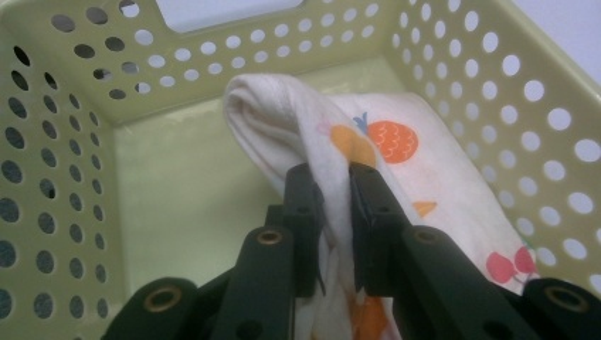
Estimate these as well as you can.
### the depth at pixel 469,204 in inches?
5.9 in

### i need the depth for pixel 464,305
[inches]
2.0 in

### Need to know the nearer one: pixel 543,203 or pixel 175,257.
Pixel 543,203

### What's nearer the camera in this picture, pixel 550,234 or pixel 258,213?
Pixel 550,234

### what depth is pixel 496,89 at
[inches]
5.6 in

### Judging from the image, how far is pixel 469,204 from pixel 550,234 in inches?
1.3 in

### distance from pixel 258,213 to pixel 175,257 in inches?
1.9 in

### distance from pixel 464,305 to pixel 543,203 in inches?
4.5 in

